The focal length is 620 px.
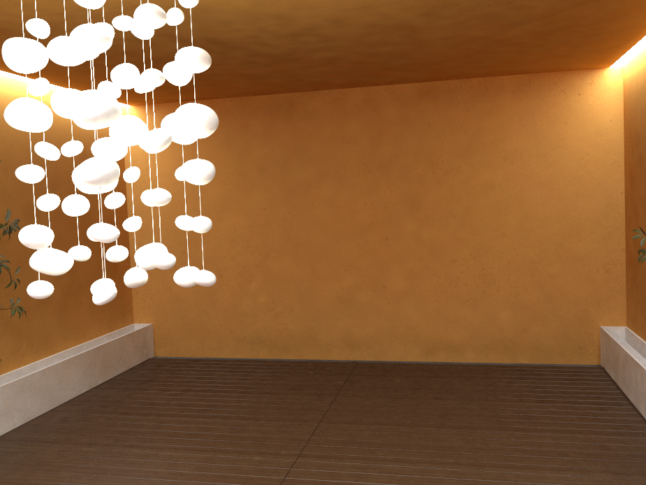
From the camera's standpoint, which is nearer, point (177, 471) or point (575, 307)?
point (177, 471)

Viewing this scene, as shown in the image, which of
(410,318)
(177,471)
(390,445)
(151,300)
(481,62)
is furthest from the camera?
(151,300)

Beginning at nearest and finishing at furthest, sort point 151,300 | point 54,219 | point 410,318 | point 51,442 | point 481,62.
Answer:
point 51,442 < point 481,62 < point 54,219 < point 410,318 < point 151,300

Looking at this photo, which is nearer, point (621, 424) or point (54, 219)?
point (621, 424)

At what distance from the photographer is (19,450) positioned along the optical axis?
467cm

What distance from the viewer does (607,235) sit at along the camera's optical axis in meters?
6.26

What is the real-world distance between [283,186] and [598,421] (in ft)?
12.9

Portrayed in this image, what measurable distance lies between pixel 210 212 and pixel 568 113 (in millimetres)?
4020

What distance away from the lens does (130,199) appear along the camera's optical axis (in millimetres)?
7393

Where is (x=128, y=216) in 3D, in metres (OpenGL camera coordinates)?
(-2.33, 0.31, -7.41)

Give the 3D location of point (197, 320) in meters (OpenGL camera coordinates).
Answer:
(-1.48, -0.92, -7.32)

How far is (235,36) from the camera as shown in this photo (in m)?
4.47

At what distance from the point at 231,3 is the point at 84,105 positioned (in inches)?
86.3

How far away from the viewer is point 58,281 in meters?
6.13

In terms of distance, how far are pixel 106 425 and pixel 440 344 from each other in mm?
3461

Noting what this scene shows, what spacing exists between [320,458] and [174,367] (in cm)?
306

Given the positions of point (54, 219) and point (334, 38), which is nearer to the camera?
point (334, 38)

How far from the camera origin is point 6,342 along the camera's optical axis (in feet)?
17.8

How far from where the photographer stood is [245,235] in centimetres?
711

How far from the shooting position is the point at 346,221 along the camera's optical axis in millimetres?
6835

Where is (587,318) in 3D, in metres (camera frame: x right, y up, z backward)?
(2.71, -0.78, -6.36)

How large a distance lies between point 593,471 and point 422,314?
293 centimetres

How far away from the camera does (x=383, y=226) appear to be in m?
6.75
